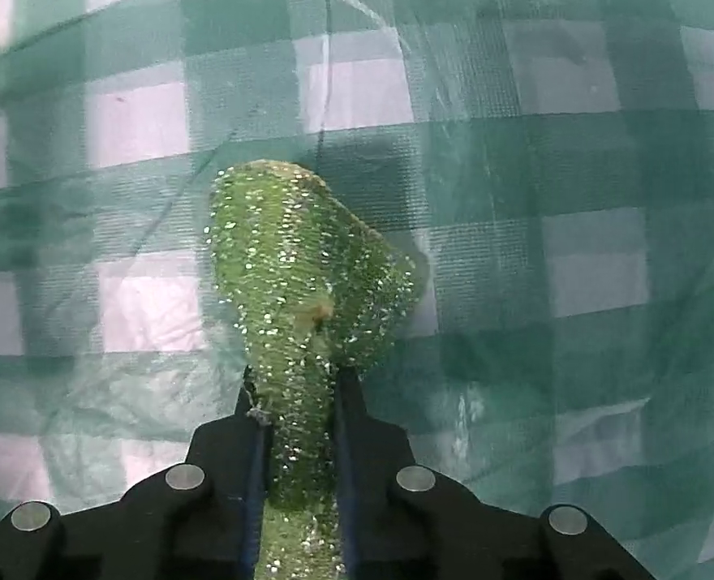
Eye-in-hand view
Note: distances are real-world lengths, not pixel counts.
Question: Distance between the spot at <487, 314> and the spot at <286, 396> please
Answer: Approximately 6.3 cm.

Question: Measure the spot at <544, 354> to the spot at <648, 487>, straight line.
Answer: Approximately 6.7 cm.

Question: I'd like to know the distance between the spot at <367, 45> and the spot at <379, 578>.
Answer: Approximately 12.9 cm.

